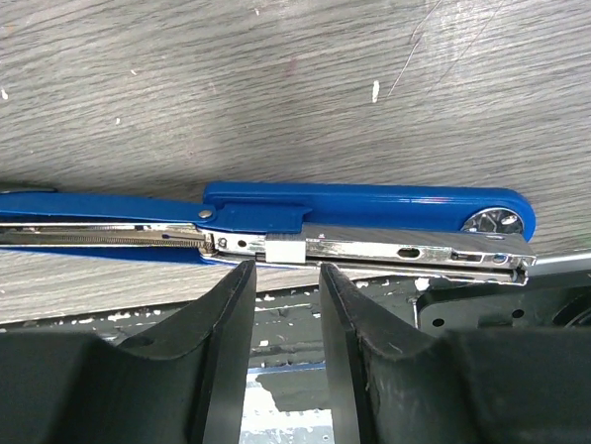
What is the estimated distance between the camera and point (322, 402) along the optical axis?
10.38 inches

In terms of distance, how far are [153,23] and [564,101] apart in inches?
6.44

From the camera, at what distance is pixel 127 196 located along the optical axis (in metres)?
0.178

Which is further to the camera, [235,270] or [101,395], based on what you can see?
[235,270]

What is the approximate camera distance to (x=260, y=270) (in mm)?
210

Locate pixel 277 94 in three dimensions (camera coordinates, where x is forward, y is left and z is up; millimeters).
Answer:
(160, 7, 52)

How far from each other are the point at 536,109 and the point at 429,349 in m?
0.154

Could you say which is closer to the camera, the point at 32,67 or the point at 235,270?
the point at 235,270

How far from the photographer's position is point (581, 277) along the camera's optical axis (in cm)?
19.2

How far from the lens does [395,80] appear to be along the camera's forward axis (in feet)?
0.505

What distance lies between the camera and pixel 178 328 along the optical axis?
0.274ft

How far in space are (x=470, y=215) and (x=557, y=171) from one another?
0.135ft

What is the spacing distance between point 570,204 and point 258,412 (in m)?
0.232

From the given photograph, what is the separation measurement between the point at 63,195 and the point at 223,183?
0.241ft

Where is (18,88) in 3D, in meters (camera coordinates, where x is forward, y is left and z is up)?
(0.165, 0.119, 0.057)

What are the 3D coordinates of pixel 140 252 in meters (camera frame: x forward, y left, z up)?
(0.177, 0.071, -0.014)

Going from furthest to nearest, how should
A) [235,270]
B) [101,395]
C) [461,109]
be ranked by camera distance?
1. [461,109]
2. [235,270]
3. [101,395]

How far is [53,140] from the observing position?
0.177 m

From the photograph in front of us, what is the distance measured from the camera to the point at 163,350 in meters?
0.067

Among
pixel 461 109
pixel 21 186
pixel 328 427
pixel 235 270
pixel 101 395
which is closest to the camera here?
pixel 101 395

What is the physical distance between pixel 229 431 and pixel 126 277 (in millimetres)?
158

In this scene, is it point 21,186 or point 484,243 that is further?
point 21,186

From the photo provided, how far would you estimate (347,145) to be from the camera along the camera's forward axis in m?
0.169
